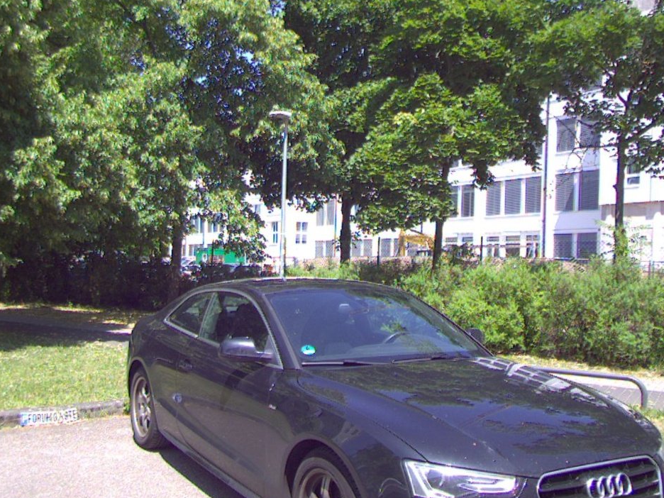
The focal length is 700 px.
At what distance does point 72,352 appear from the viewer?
996cm

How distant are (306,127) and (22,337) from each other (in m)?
8.08

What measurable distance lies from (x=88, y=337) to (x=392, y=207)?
6.50 metres

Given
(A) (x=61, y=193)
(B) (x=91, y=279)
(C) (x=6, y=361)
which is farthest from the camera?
(B) (x=91, y=279)

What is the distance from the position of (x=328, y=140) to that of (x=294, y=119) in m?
1.07

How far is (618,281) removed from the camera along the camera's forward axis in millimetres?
12138

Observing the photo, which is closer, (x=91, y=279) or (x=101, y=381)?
(x=101, y=381)

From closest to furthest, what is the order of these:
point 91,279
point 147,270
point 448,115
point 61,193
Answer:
point 61,193, point 448,115, point 147,270, point 91,279

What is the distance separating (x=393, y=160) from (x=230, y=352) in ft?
36.1

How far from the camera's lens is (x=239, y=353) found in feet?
12.5

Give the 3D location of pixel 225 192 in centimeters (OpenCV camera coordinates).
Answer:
(-252, -127, 1629)

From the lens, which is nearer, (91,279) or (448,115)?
(448,115)

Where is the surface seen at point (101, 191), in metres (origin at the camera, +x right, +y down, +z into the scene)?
(-3.91, -0.94, 11.53)

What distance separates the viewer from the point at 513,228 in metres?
56.4

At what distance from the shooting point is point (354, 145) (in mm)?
15335

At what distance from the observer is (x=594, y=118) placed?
13.6 meters

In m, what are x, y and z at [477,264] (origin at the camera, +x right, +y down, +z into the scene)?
(2.74, 0.28, 13.72)

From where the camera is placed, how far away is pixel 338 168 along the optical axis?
17.8m

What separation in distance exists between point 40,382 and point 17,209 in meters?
4.57

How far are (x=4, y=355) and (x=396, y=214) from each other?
8.05 meters

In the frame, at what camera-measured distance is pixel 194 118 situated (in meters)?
16.3

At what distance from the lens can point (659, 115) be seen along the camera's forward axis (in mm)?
12845
